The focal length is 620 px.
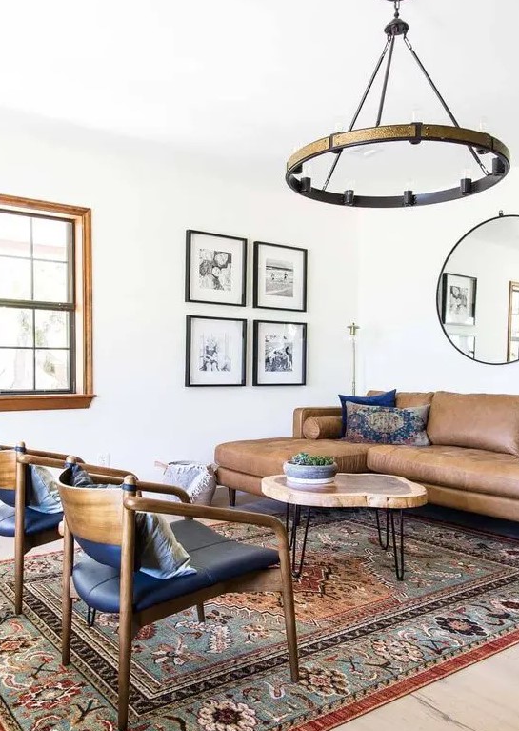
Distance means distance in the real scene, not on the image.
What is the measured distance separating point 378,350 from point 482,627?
143 inches

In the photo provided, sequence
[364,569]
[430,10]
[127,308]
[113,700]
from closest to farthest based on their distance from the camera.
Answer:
[113,700] < [430,10] < [364,569] < [127,308]

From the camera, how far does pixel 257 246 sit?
17.4ft

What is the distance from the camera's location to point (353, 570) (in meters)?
3.18

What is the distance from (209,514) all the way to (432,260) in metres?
4.14

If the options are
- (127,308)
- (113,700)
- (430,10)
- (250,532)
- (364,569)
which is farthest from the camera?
(127,308)

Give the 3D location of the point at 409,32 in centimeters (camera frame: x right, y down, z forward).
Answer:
(70, -155, 289)

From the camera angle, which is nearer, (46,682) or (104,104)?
(46,682)

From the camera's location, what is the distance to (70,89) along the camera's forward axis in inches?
137

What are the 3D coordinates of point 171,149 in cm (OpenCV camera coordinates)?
(-63, -156, 448)

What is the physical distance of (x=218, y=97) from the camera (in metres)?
3.60

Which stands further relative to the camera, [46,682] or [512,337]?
[512,337]

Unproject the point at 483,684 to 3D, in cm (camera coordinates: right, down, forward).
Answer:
(74, 106, 206)

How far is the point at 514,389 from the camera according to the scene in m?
4.85

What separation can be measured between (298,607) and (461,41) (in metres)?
2.73

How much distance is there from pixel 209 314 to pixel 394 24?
278 centimetres

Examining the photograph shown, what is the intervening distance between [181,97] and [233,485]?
8.64ft

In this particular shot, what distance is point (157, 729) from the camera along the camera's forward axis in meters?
1.78

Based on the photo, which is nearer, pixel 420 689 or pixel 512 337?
pixel 420 689

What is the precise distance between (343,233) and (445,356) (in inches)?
60.6

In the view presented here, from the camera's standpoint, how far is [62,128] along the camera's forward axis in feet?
13.3

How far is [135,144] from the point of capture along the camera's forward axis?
4370mm

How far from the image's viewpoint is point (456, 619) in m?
2.58
